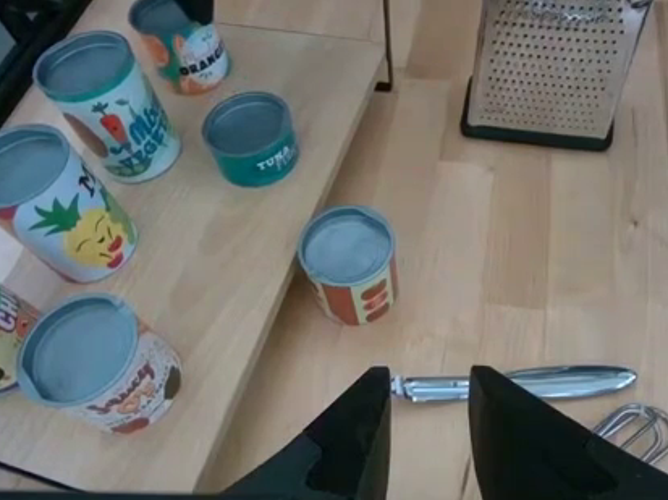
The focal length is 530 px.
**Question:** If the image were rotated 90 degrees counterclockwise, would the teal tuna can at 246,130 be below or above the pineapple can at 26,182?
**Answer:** above

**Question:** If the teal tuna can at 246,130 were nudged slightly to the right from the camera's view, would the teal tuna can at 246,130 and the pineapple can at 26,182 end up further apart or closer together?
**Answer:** further apart

